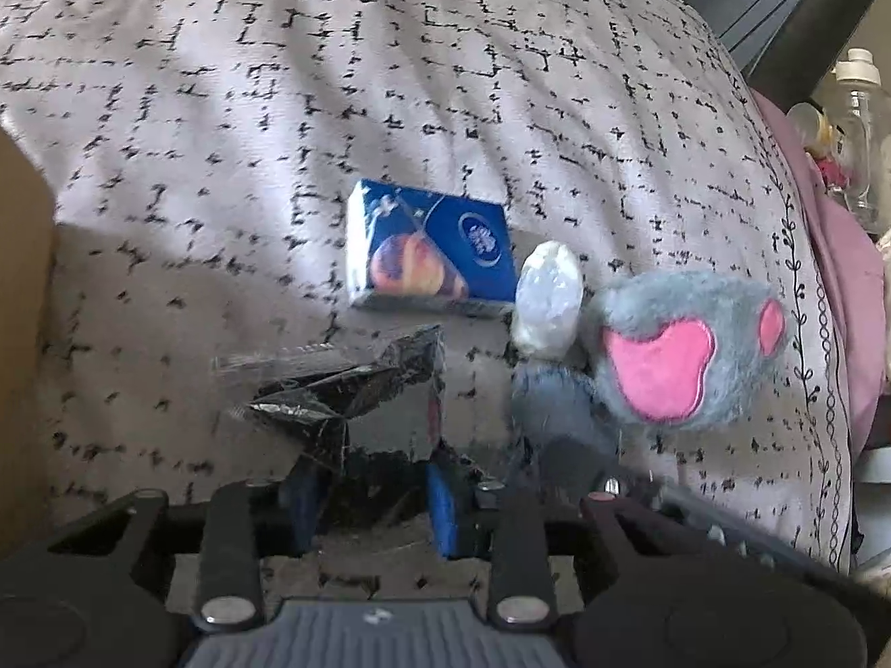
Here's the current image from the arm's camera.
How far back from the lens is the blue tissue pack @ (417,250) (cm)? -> The blue tissue pack @ (417,250) sits about 19.7 centimeters away.
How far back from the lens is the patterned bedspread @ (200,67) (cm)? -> The patterned bedspread @ (200,67) sits about 22.8 centimeters away.
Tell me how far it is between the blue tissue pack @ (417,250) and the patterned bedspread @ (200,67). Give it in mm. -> Estimated: 159 millimeters.
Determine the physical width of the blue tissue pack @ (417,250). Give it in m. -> Best guess: 0.071 meters.
